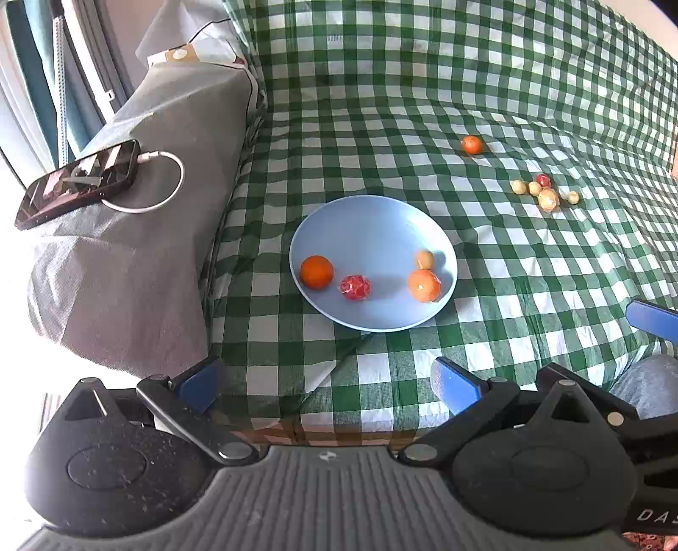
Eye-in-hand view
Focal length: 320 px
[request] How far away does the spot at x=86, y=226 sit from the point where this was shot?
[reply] 213 mm
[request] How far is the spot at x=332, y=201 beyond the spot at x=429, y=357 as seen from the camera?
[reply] 82 mm
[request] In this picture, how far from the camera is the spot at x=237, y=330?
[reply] 322 mm
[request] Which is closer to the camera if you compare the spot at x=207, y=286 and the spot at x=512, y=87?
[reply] The spot at x=207, y=286
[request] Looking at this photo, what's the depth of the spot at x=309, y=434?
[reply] 282 mm
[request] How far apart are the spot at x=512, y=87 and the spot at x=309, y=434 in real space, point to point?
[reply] 788 mm
